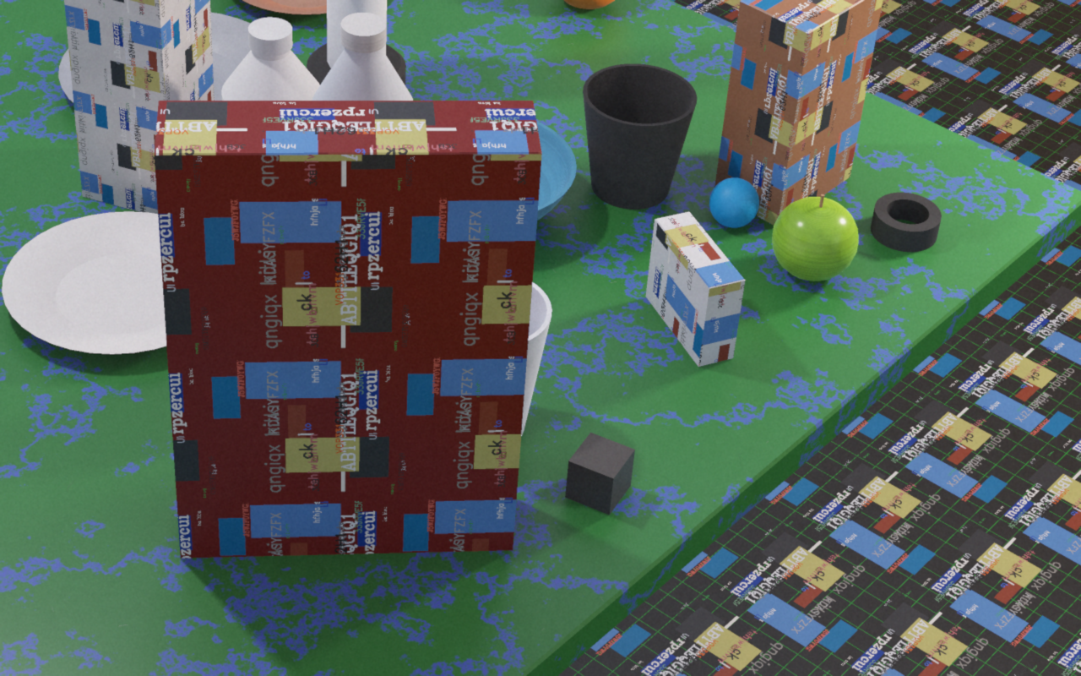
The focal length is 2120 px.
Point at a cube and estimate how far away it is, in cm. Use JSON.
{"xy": [600, 473], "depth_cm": 132.6}
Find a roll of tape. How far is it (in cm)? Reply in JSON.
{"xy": [904, 231], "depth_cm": 157.1}
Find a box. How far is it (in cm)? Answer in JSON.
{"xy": [694, 288], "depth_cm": 144.0}
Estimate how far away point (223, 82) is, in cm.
169.7
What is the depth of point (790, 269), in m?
1.53
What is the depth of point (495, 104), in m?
1.16
